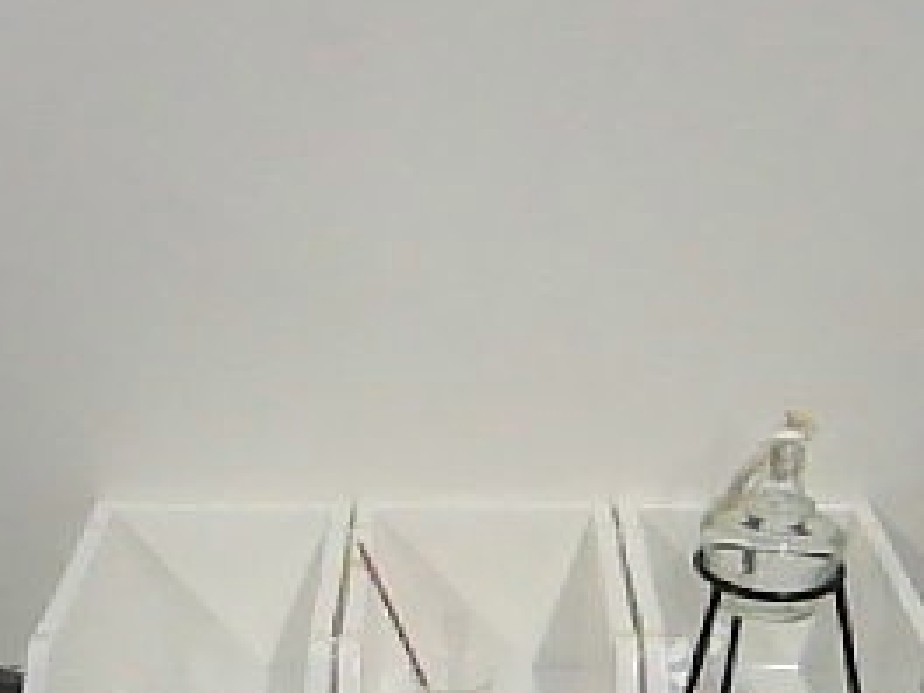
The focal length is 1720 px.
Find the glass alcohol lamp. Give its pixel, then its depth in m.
(768, 540), 0.939 m
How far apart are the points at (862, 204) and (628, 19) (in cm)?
16.8
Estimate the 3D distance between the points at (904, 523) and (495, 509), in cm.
24.8
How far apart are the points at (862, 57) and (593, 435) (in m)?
0.259
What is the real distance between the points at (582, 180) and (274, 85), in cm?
17.7
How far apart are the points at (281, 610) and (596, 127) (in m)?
0.343
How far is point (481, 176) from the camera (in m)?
0.965
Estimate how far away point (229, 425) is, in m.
1.026
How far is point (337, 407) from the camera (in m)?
1.020
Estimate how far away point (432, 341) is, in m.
1.005
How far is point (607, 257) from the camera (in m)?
0.980
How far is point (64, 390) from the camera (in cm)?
101.0
